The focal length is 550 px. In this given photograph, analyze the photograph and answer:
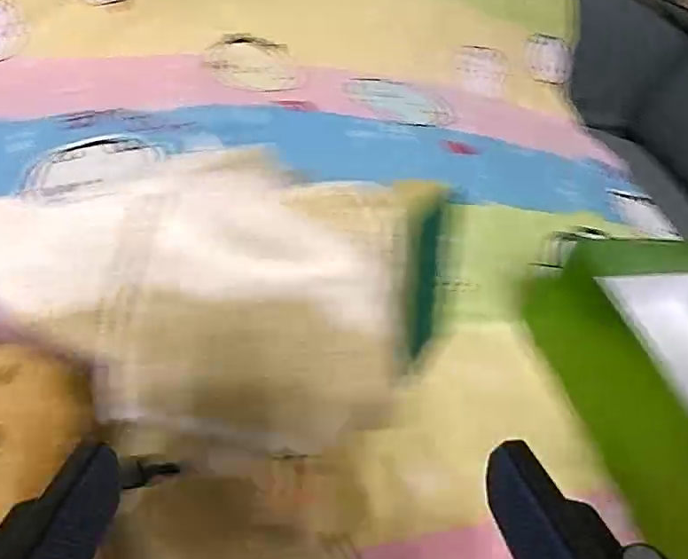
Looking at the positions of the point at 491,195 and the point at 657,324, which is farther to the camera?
the point at 491,195

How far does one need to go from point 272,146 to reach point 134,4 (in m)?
0.243

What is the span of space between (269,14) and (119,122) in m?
0.243

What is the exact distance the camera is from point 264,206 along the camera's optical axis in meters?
0.199

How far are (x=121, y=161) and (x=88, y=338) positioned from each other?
0.674 ft

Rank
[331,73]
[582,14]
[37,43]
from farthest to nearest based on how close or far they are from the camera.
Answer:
[582,14], [331,73], [37,43]

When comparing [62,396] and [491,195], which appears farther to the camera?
[491,195]

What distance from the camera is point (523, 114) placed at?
2.125ft

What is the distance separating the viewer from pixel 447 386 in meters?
0.290

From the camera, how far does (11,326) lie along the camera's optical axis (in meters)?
0.195

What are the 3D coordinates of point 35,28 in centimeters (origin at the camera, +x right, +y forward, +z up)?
(-30.1, 43.6, 25.4)

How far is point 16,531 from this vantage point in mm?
71

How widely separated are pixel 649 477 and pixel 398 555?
13.7cm

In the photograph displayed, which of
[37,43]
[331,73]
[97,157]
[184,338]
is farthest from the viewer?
[331,73]

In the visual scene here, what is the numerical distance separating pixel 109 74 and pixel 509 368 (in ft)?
1.382

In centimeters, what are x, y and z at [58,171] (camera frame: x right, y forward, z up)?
(-19.6, 33.5, 7.7)

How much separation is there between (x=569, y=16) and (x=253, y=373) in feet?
2.418

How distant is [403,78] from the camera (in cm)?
59.9

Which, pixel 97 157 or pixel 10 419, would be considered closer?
pixel 10 419

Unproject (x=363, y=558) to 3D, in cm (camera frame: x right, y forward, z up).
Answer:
(0.9, 20.7, -11.6)

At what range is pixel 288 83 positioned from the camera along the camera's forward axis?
1.672 ft

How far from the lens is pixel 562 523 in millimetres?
80

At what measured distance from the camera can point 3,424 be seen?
15.4 cm
